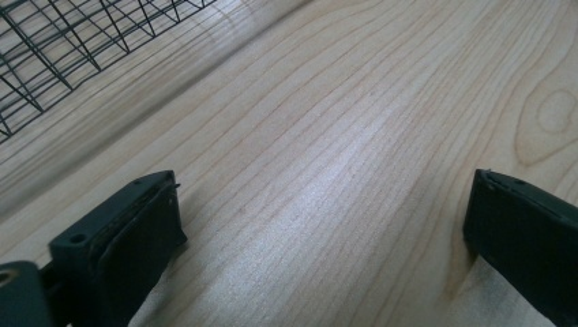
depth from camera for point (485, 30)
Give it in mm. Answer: 134
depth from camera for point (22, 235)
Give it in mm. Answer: 98
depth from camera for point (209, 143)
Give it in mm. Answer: 111
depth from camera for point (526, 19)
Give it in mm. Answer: 136
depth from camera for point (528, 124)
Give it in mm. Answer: 111
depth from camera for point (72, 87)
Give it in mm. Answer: 124
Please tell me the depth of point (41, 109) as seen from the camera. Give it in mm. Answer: 119
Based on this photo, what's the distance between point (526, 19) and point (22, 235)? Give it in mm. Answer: 223
